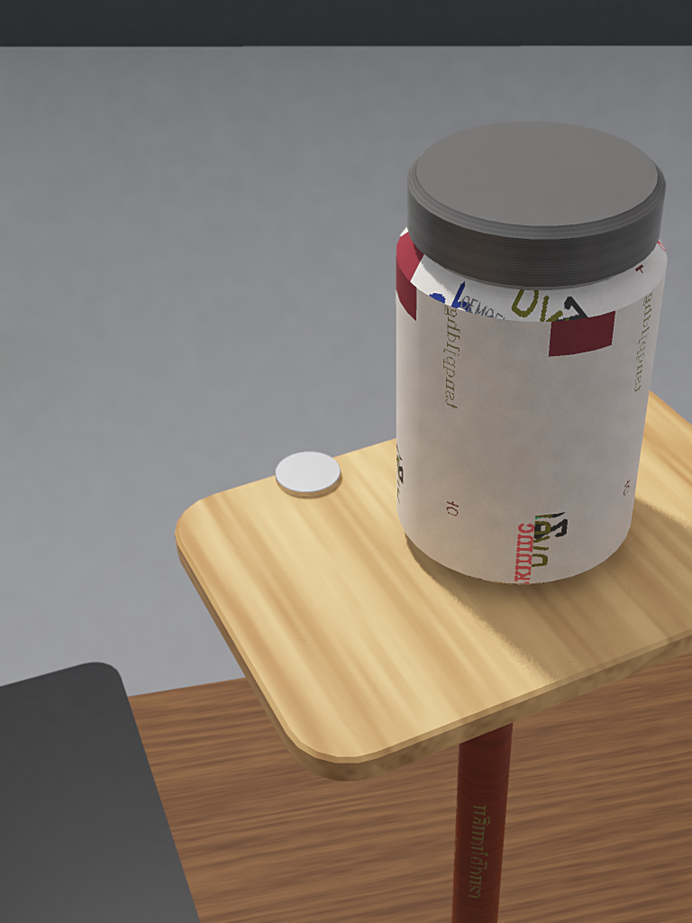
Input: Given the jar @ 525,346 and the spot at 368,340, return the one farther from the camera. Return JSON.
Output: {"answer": "spot at 368,340"}
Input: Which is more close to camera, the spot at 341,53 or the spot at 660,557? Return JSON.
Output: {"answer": "spot at 660,557"}
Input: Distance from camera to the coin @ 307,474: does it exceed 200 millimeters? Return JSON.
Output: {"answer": true}
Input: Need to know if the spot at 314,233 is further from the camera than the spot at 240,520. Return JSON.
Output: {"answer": true}
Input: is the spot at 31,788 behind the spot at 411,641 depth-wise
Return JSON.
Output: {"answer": true}
